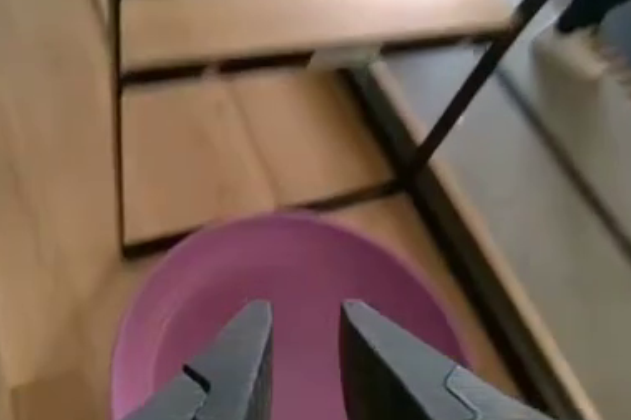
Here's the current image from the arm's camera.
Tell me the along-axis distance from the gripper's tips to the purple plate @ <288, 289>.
19.2 cm
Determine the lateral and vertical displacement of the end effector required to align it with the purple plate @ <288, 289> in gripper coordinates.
right by 0.8 cm; down by 9.0 cm
